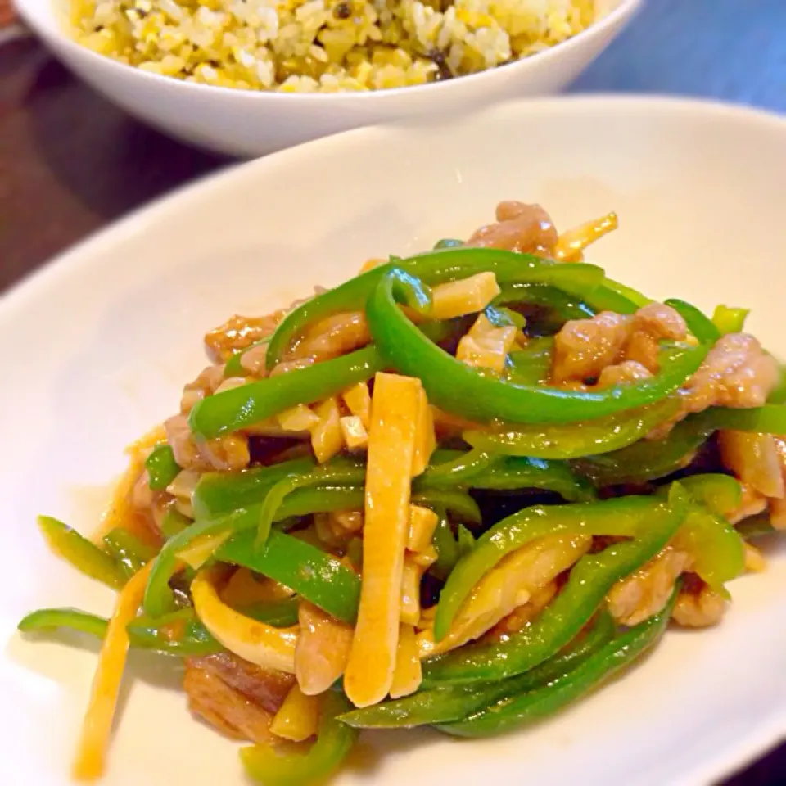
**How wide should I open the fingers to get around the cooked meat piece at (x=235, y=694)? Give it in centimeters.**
about 1.2 cm

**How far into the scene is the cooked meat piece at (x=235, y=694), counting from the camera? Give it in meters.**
about 0.205 m

